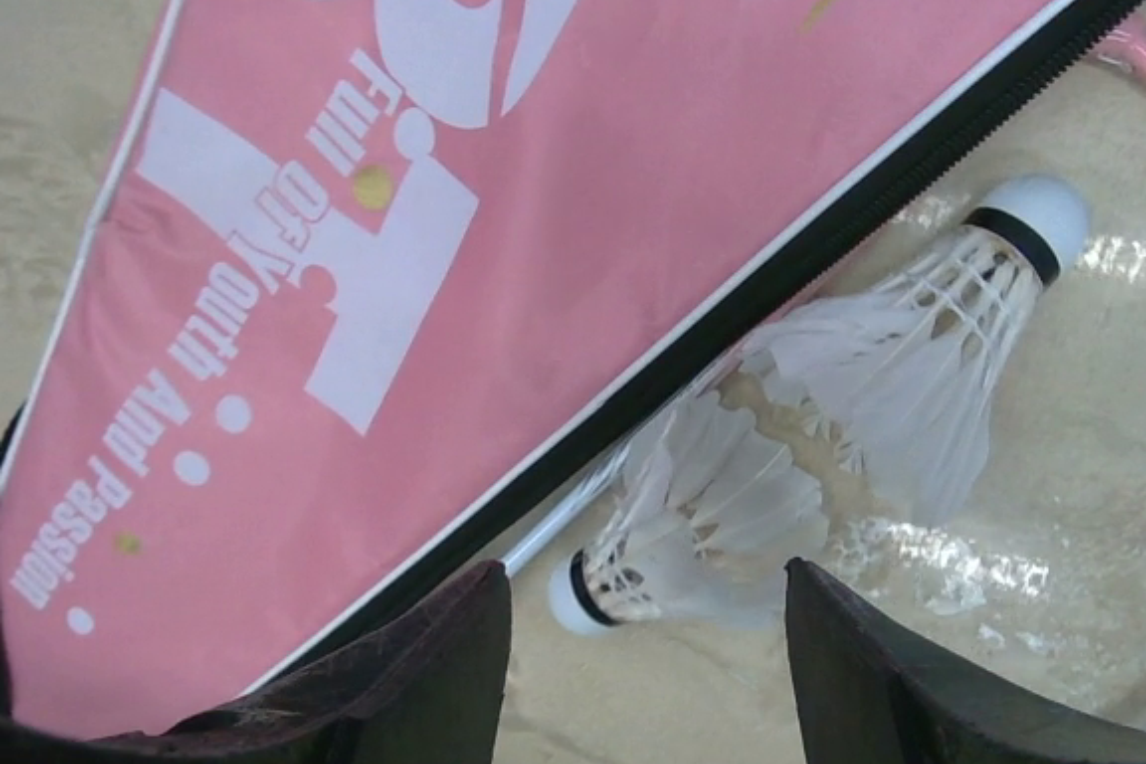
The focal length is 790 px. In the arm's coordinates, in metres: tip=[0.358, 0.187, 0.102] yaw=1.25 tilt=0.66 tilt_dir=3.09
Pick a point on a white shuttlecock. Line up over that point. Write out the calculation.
White shuttlecock: at (896, 367)
Going straight down, the gripper lands at: (708, 476)
Gap right in the image ≈ 0.047 m
Gap up in the image ≈ 0.037 m
Image right, in the arm's axes = (cos(yaw), sin(yaw)) = (cos(1.25), sin(1.25)) = (0.315, 0.949)
Image up, in the arm's axes = (-sin(yaw), cos(yaw)) = (-0.949, 0.315)
Move = gap right × image right + gap up × image up = 0.047 × (0.315, 0.949) + 0.037 × (-0.949, 0.315) = (-0.020, 0.056) m
New position = tip + move = (0.358, 0.187) + (-0.020, 0.056) = (0.338, 0.243) m
Distance to move = √((-0.020)² + 0.056²) = 0.059 m
Lined up already (within 0.02 m)? 0.059 ≥ 0.02, so no
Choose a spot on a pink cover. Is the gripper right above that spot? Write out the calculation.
Pink cover: at (404, 223)
Going straight down, the gripper lands at: (708, 476)
Gap right in the image ≈ -0.082 m
Gap up in the image ≈ 0.071 m
Image right, in the arm's axes = (cos(yaw), sin(yaw)) = (cos(1.25), sin(1.25)) = (0.315, 0.949)
Image up, in the arm's axes = (-sin(yaw), cos(yaw)) = (-0.949, 0.315)
Move = gap right × image right + gap up × image up = -0.082 × (0.315, 0.949) + 0.071 × (-0.949, 0.315) = (-0.093, -0.055) m
New position = tip + move = (0.358, 0.187) + (-0.093, -0.055) = (0.265, 0.132) m
Distance to move = √((-0.093)² + (-0.055)²) = 0.108 m
Lined up (within 0.02 m)? 0.108 ≥ 0.02, so no
